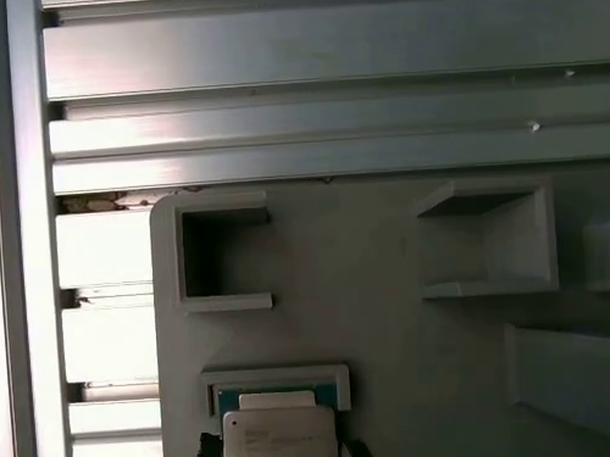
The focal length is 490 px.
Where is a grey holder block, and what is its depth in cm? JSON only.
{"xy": [487, 228], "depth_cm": 19.1}
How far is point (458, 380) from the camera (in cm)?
19.5
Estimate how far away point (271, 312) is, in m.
0.197
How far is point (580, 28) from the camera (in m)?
0.199
